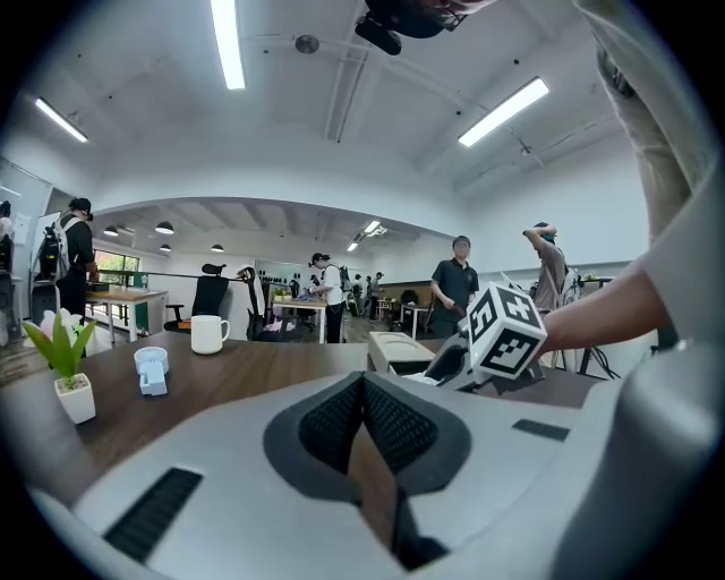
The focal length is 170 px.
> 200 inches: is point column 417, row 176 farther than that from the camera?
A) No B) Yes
A)
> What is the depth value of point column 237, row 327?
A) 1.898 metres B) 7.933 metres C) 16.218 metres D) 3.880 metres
A)
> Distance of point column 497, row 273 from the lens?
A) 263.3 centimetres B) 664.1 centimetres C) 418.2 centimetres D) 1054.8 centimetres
A)
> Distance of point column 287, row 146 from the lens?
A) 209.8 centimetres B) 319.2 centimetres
A)
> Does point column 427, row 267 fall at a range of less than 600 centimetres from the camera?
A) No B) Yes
B)
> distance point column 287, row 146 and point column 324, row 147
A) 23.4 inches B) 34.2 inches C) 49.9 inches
A)
